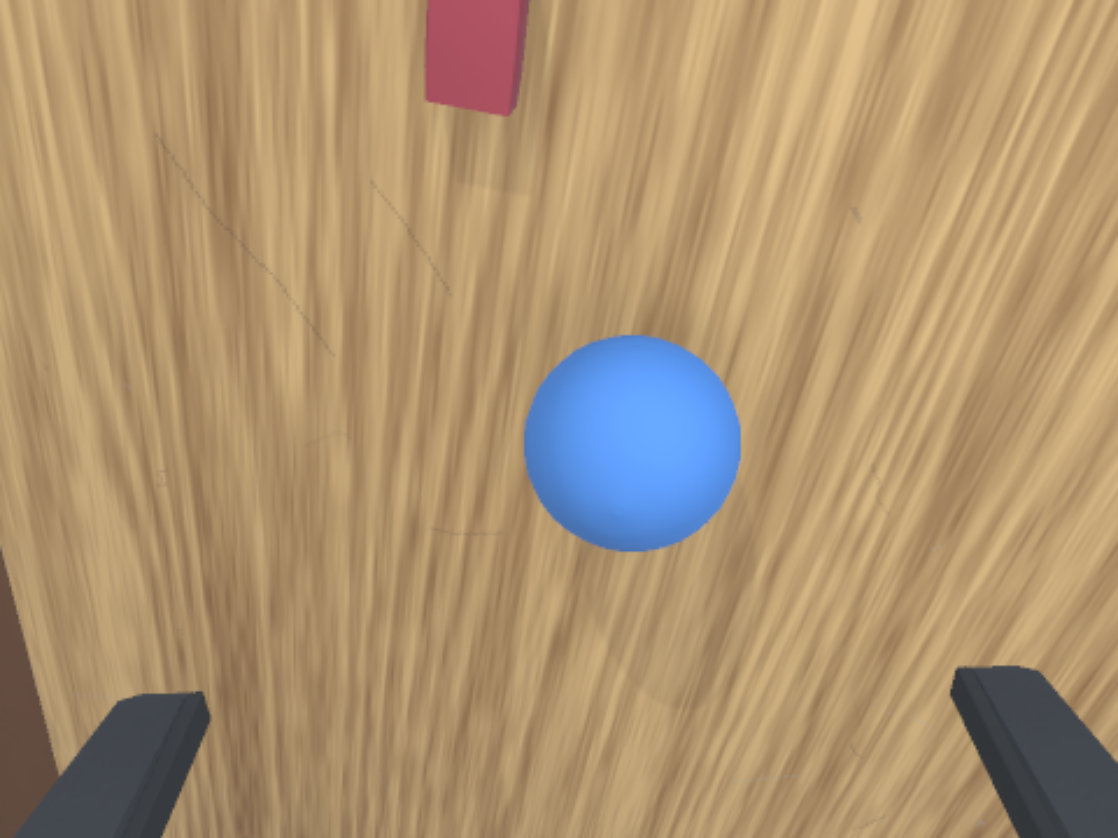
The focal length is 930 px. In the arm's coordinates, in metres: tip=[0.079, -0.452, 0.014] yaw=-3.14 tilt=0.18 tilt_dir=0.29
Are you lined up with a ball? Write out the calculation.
Ball: at (632, 443)
Going straight down, the gripper lands at: (661, 281)
Error right in the picture ≈ -0.002 m
Error up in the picture ≈ -0.014 m
Picture right, in the arm's axes = (cos(yaw), sin(yaw)) = (cos(-3.14), sin(-3.14)) = (-1.000, -0.002)
Picture up, in the arm's axes = (-sin(yaw), cos(yaw)) = (0.002, -1.000)
Move = error right · picture right + error up · picture up = -0.002 · (-1.000, -0.002) + (-0.014) · (0.002, -1.000) = (0.002, 0.014) m
Target = tip + move = (0.079, -0.452) + (0.002, 0.014) = (0.081, -0.438) m
Distance to move = √(0.002² + 0.014²) = 0.014 m
Lined up (within 0.02 m)? 0.014 < 0.02, so yes
